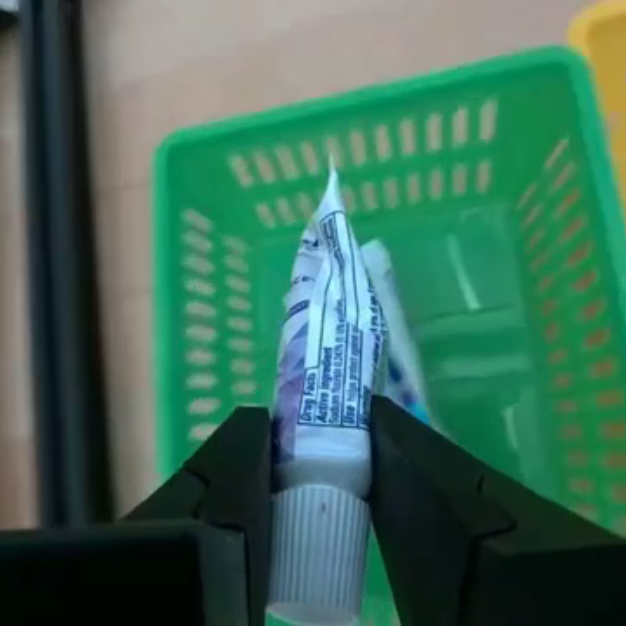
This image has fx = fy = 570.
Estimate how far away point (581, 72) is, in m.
0.133
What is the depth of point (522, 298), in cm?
17.7
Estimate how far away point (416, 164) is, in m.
0.171
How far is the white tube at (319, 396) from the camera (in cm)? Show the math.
Real span: about 1.6 cm
Opposite edges: (277, 393), (369, 401)
Apparent span = sqrt((369 - 277)^2 + (401 - 393)^2) = 92 px
Distance from the camera = focal length * real span / apparent span = 570 * 1.6 / 92 = 9.9 cm
